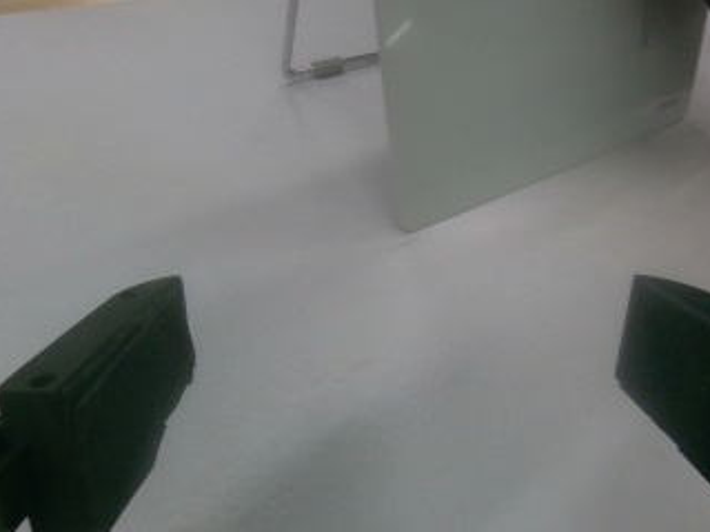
Is the spot at (491,490) out past 10 inches from the camera?
No
Distance from camera: which is greater, the spot at (282,384) or the spot at (291,125)?
The spot at (291,125)
how far is the spot at (533,307) from the spot at (475,411) in real life
Roughly is fine.
Approx. 2 inches
How far off is the spot at (533,307) from whoever took this picture? Roughly is fine.
Approx. 7 inches
What's the camera depth reading for the spot at (409,422)? Roughly is fine.
Approx. 6 inches
What distance is the spot at (373,462) from the camera at? Roughly is fine.
Approx. 6 inches
